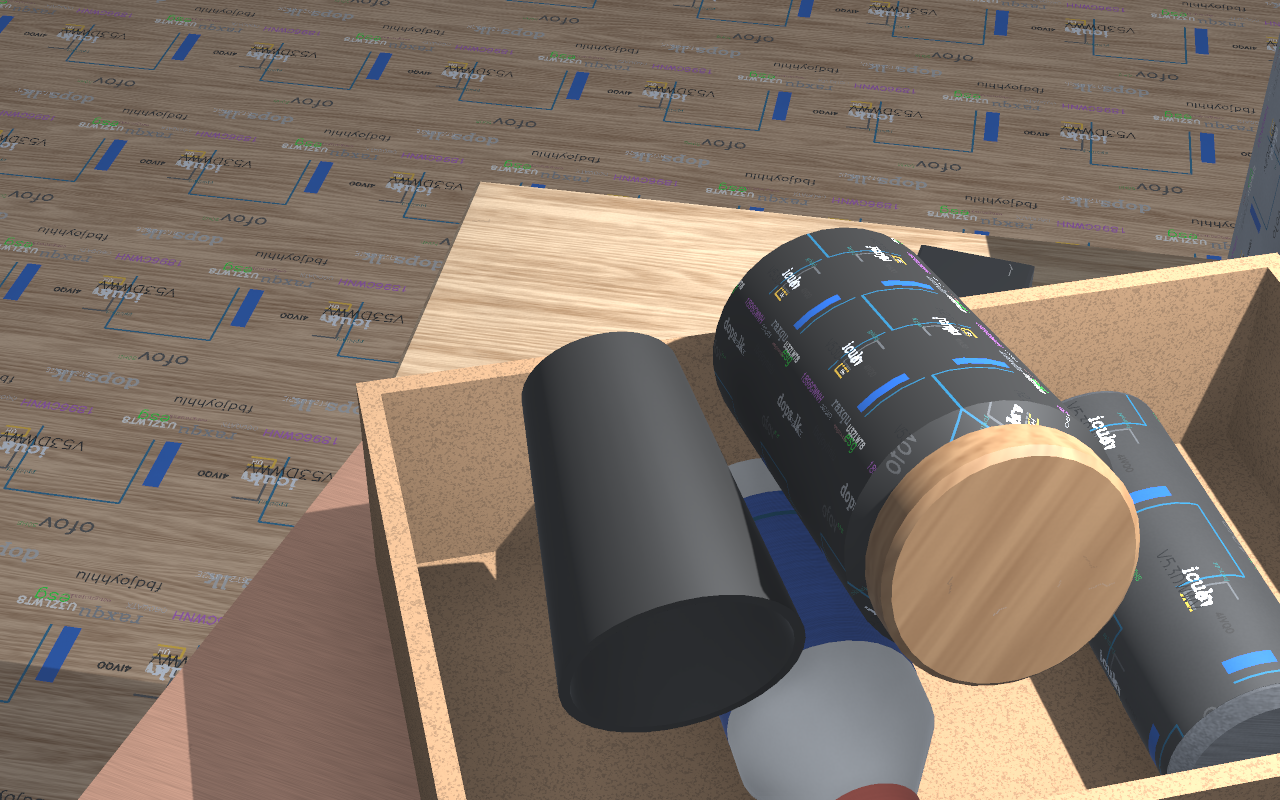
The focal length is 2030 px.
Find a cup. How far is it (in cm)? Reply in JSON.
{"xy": [647, 544], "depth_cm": 51.1}
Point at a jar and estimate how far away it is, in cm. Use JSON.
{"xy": [925, 459], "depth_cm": 48.1}
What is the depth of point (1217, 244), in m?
1.943
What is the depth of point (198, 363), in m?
1.799
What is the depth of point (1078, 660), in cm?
62.1
